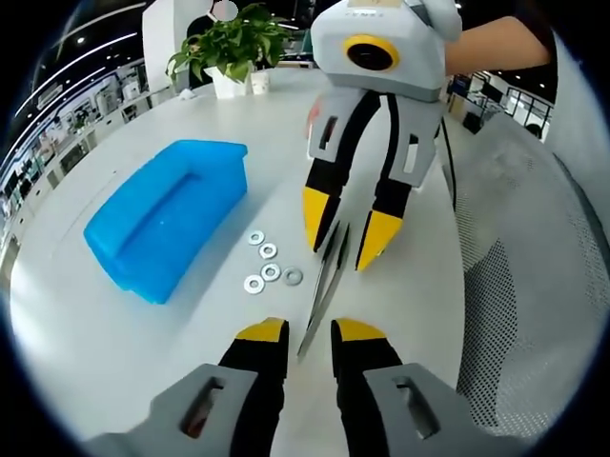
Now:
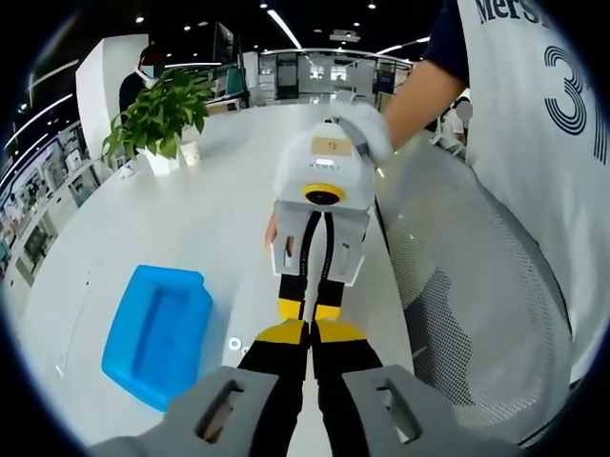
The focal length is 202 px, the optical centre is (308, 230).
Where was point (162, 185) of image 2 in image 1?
[224, 106]
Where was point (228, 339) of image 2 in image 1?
[249, 231]
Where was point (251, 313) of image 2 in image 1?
[288, 209]
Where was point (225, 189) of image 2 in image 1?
[289, 113]
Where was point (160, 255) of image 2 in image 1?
hidden
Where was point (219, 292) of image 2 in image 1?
[256, 187]
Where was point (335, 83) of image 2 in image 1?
hidden
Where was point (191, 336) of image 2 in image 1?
[204, 207]
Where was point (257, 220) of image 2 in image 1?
hidden
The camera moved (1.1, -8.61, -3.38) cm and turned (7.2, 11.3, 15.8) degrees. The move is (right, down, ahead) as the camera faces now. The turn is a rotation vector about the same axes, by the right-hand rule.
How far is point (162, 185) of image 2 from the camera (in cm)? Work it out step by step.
Match in image 1: (224, 106)
Lens distortion: too large to triangulate
Estimated depth ≈ 48.0 cm
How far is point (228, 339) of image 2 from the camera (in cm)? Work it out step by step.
Match in image 1: (249, 231)
Lens distortion: too large to triangulate
Estimated depth ≈ 19.6 cm
